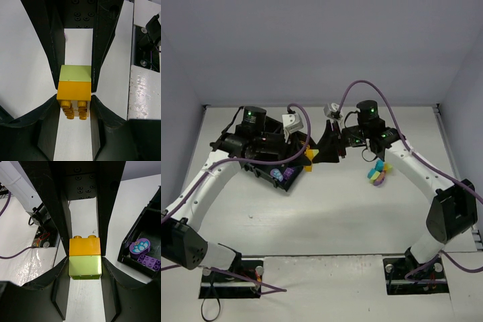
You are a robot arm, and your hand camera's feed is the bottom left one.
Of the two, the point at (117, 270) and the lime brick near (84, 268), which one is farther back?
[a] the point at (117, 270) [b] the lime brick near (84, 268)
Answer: b
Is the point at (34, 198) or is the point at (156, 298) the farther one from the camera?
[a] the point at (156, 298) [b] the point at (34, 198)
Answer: b
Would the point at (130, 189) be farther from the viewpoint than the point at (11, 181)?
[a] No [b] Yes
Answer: b
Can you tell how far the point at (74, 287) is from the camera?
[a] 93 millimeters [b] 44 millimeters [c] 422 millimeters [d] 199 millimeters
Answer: c
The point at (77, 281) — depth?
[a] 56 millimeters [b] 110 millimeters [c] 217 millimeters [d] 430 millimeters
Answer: d
